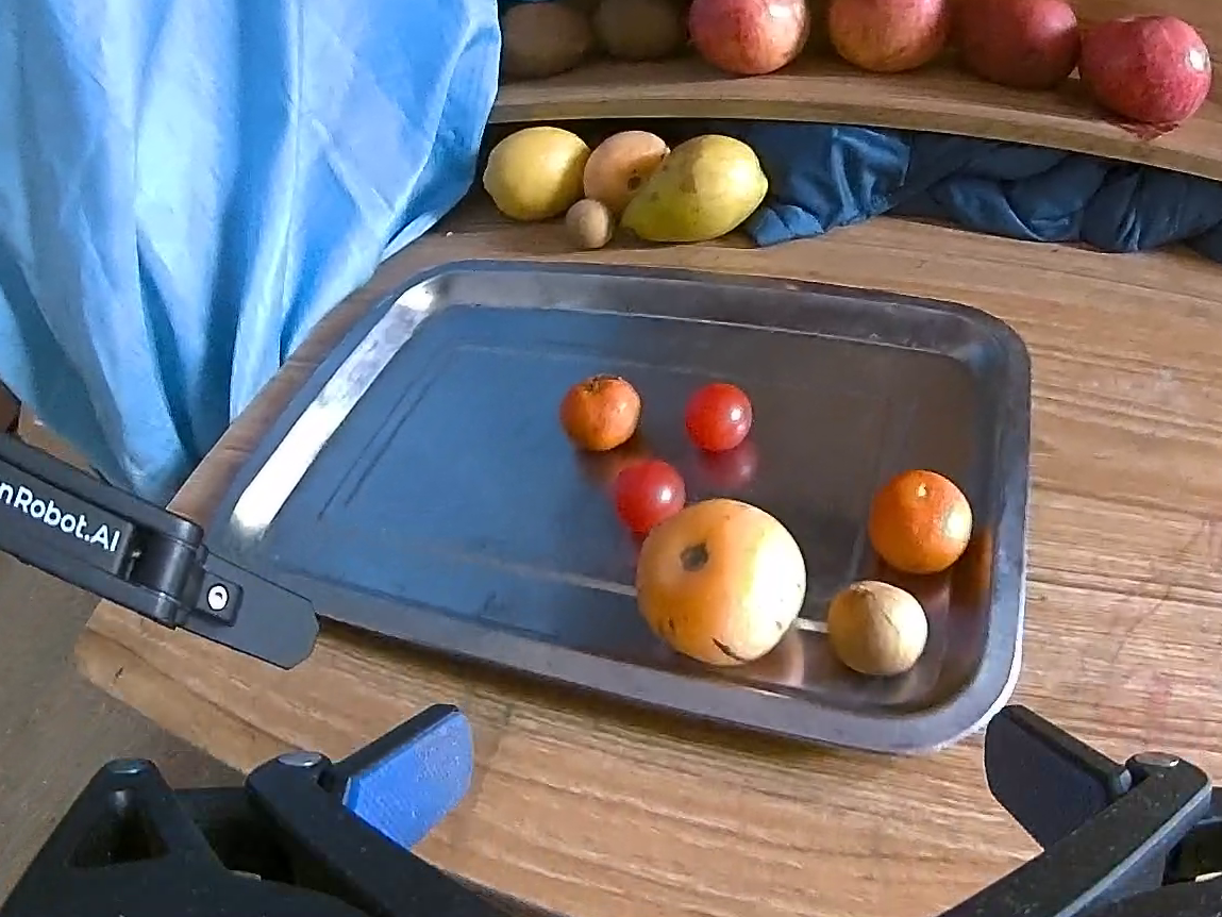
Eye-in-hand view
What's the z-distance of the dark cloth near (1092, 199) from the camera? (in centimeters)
Approximately 35.3 centimeters.
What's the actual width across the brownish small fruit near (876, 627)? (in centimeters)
Approximately 2.9 centimeters.
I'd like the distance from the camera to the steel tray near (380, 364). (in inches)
Approximately 13.6 inches.
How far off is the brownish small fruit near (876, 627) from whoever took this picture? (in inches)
Approximately 8.3 inches.
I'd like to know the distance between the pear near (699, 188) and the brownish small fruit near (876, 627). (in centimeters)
Approximately 24.4 centimeters.
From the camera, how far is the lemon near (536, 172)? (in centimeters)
Approximately 39.2 centimeters.
